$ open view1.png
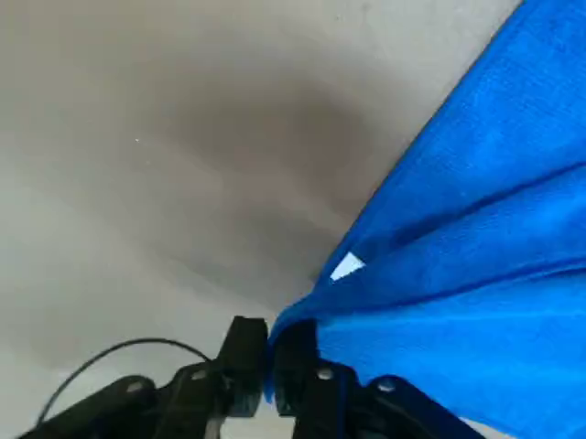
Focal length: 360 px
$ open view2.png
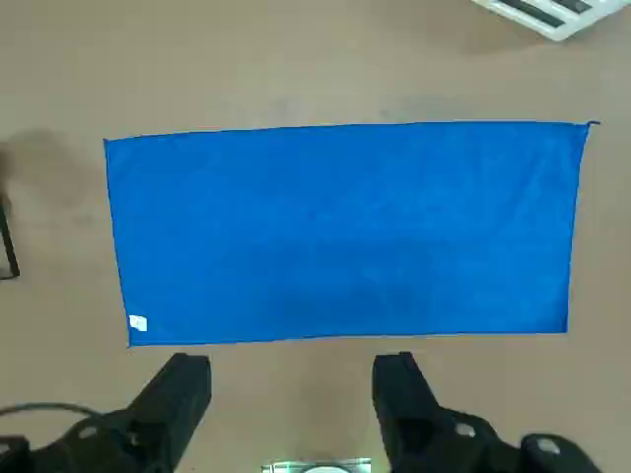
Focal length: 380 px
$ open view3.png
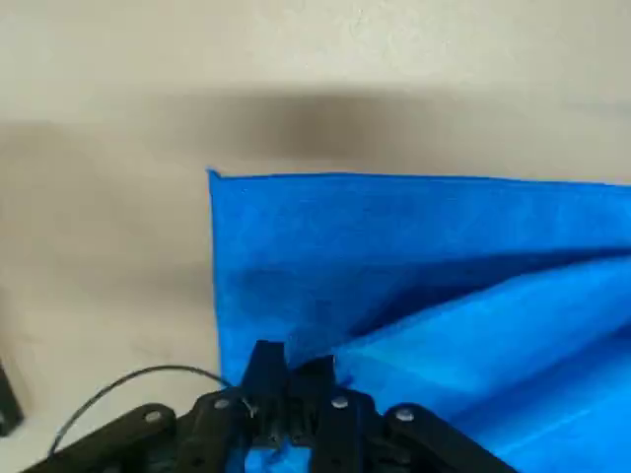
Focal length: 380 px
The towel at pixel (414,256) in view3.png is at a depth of 216 millimetres.
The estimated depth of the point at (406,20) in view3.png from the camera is 174 millimetres.
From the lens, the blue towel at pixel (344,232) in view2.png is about 611 millimetres away.
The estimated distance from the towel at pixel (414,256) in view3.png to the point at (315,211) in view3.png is 62 millimetres.
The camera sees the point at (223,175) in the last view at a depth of 210 millimetres.
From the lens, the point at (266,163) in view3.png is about 205 millimetres away.
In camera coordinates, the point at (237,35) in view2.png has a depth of 561 millimetres.
